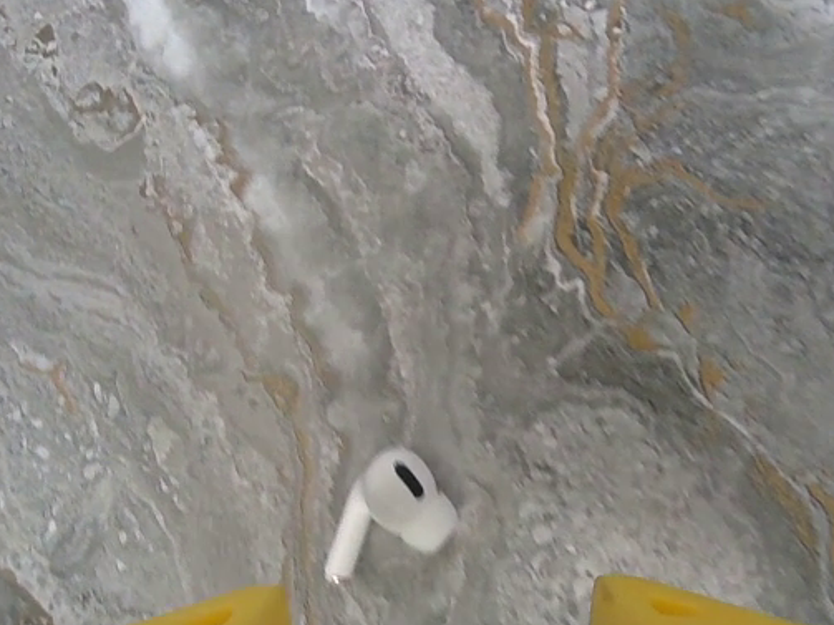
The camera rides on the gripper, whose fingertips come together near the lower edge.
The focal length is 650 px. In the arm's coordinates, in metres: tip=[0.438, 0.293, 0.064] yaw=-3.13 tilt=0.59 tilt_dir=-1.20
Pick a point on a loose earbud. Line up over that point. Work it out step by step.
Loose earbud: at (395, 501)
Spot straight below the gripper: (488, 555)
Error right in the picture ≈ -0.017 m
Error up in the picture ≈ 0.012 m
Picture right, in the arm's axes = (cos(yaw), sin(yaw)) = (cos(-3.13), sin(-3.13)) = (-1.000, -0.012)
Picture up, in the arm's axes = (-sin(yaw), cos(yaw)) = (0.012, -1.000)
Move = error right × picture right + error up × picture up = -0.017 × (-1.000, -0.012) + 0.012 × (0.012, -1.000) = (0.017, -0.012) m
Target = tip + move = (0.438, 0.293) + (0.017, -0.012) = (0.455, 0.281) m
Length of the move = √(0.017² + (-0.012)²) = 0.021 m
Lined up already (within 0.02 m)? 0.021 ≥ 0.02, so no
